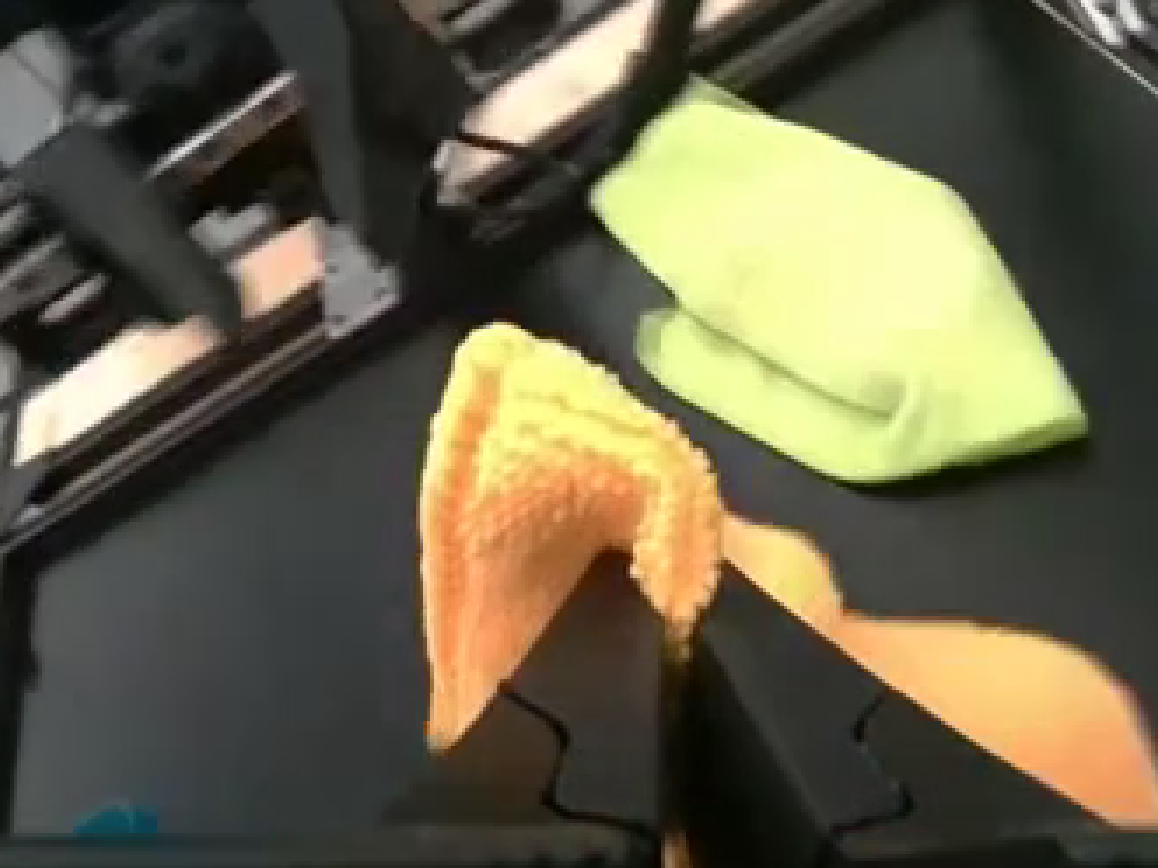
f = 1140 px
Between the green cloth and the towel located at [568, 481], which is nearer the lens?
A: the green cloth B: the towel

B

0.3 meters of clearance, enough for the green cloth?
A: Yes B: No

A

